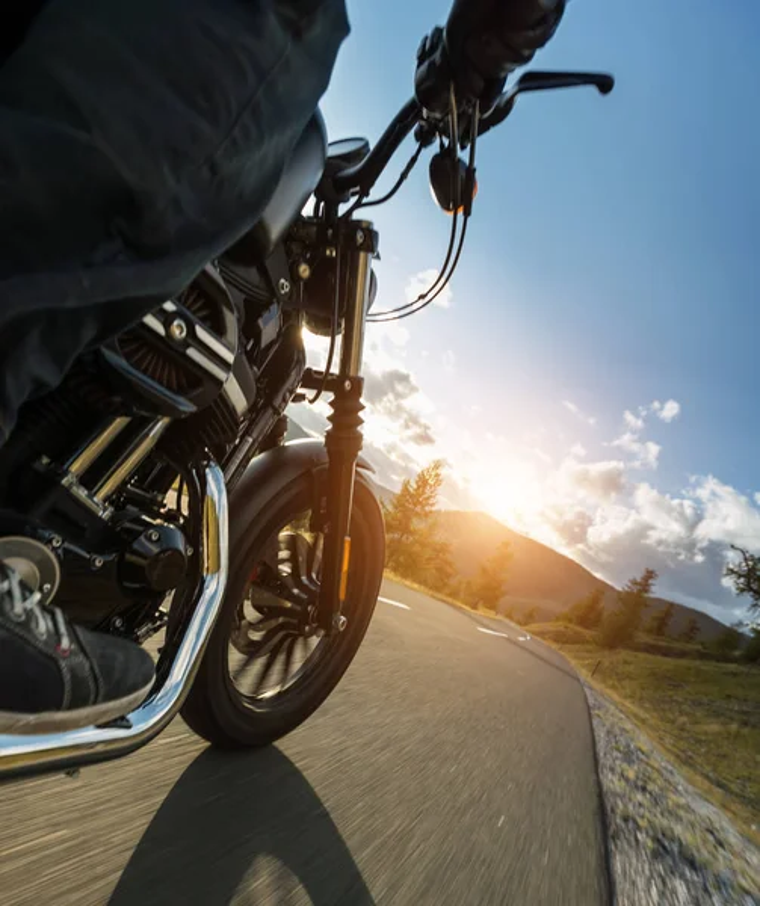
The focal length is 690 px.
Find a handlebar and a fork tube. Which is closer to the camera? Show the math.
Handlebar: at (416, 115), depth ~ 103.4 cm
Fork tube: at (345, 423), depth ~ 114.0 cm
Compare the depths: 103.4 < 114.0
Answer: handlebar
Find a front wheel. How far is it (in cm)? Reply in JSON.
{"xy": [280, 625], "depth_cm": 119.3}
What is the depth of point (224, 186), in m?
0.623
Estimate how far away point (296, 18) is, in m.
0.622
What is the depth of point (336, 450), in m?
1.124
